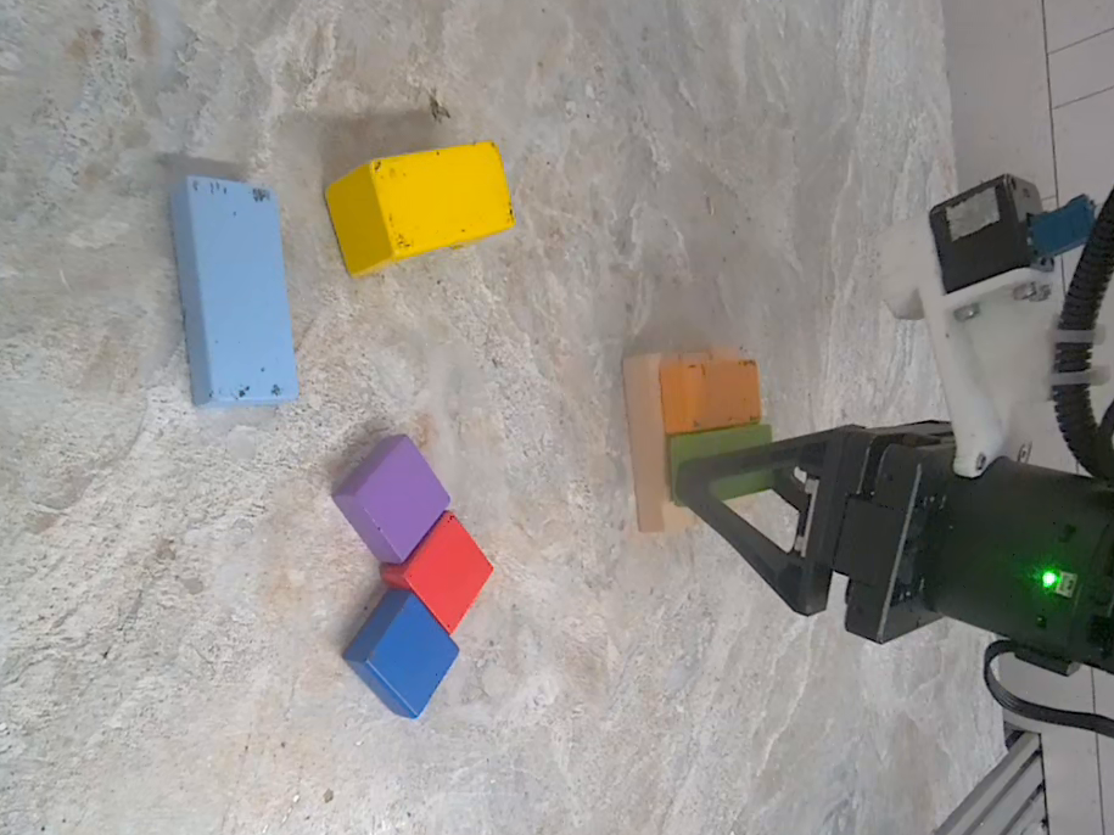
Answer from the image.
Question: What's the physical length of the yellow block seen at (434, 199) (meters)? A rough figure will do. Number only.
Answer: 0.06

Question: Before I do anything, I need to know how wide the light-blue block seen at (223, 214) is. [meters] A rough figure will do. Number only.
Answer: 0.03

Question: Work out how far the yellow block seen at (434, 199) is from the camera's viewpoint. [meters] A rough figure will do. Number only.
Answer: 0.27

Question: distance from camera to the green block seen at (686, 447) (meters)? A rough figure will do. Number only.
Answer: 0.37

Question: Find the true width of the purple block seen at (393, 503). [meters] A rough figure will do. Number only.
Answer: 0.03

